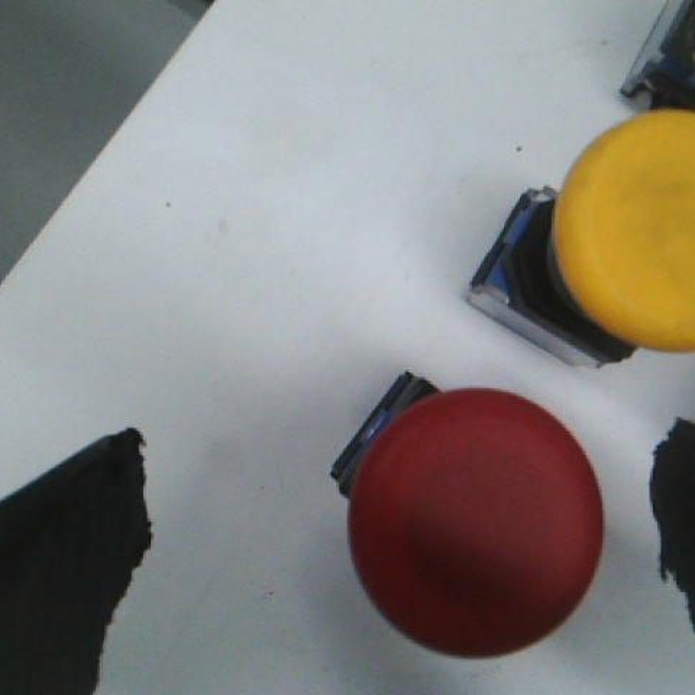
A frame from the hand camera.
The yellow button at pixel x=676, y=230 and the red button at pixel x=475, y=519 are 5.4 cm apart.
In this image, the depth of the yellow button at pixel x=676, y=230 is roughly 11.1 cm.
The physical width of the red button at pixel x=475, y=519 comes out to 3.8 cm.
